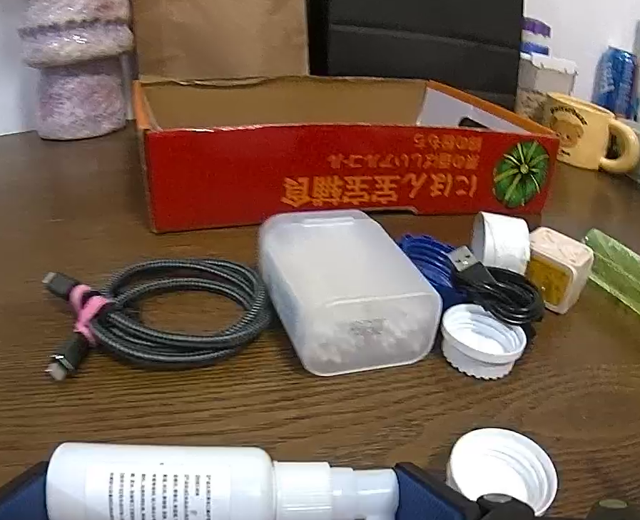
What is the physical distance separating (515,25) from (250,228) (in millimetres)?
474

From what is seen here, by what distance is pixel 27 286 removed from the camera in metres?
0.271

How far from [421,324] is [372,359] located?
0.026 metres

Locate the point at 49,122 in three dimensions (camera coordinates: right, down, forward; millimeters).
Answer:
(-299, -167, 539)

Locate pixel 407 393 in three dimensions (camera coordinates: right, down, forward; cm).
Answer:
(3.8, 5.5, 21.9)

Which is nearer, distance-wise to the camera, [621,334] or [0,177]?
[621,334]

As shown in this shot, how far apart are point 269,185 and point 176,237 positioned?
2.69 inches

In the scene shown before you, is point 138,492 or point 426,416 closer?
point 138,492

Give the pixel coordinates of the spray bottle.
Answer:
[160,493]

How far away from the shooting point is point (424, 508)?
11.6 centimetres

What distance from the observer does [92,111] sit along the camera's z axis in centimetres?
54.3

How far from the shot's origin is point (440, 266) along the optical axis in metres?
0.276

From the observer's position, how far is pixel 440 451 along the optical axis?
191mm

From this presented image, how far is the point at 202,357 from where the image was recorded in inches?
8.55

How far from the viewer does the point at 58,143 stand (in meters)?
0.542

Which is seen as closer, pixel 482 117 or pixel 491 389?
pixel 491 389

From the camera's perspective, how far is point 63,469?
109mm

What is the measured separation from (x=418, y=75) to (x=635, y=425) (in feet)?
1.608
